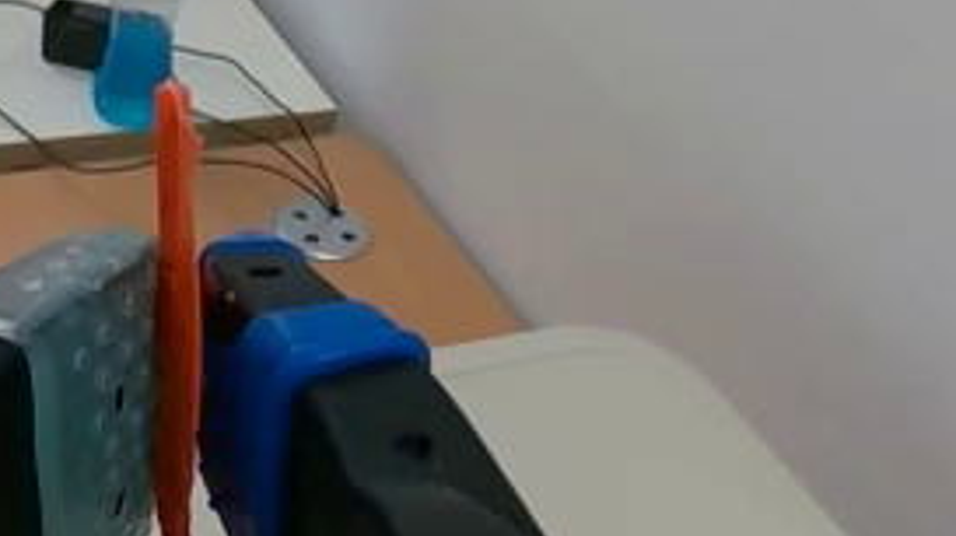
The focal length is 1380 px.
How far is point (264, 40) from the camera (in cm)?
125.0
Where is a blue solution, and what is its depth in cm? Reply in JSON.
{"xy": [145, 36], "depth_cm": 109.1}
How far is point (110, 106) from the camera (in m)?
1.11
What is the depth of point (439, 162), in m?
1.09
